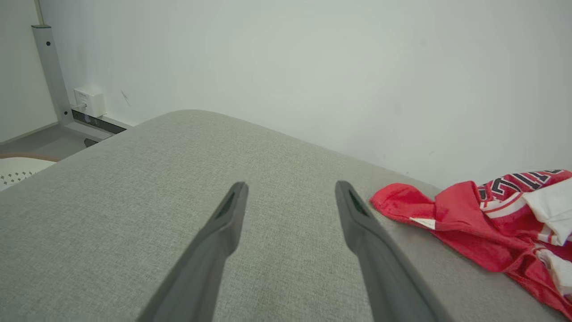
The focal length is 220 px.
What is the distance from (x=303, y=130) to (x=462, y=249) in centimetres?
46.5

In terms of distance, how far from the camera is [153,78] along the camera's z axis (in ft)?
2.269

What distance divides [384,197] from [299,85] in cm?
40.4

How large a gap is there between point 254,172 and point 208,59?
1.577 feet

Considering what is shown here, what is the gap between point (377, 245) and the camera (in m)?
0.067

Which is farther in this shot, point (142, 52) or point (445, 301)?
point (142, 52)

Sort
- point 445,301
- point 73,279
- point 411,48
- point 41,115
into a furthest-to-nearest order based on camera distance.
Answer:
1. point 41,115
2. point 411,48
3. point 445,301
4. point 73,279

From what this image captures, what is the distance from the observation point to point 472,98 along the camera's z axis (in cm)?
51.4

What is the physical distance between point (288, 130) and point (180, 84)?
365 millimetres

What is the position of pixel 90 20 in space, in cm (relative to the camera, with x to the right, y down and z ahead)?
(-59.8, -41.8, 64.5)

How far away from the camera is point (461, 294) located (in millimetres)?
201

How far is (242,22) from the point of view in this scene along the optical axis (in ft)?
1.813

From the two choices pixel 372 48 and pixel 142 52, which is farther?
pixel 142 52

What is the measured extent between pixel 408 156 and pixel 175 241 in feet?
2.016

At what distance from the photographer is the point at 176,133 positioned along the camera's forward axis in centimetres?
33.0

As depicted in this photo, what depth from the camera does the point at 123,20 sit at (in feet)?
2.047

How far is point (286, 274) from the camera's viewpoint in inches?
7.09

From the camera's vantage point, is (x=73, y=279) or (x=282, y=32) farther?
(x=282, y=32)

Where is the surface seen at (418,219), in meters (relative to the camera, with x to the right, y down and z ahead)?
(0.153, 0.074, 0.248)

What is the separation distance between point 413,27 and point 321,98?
257mm

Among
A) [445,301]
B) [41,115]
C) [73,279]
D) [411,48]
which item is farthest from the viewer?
[41,115]

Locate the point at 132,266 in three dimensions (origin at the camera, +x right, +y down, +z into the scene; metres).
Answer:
(-0.112, 0.082, 0.158)

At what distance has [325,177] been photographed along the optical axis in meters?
0.311
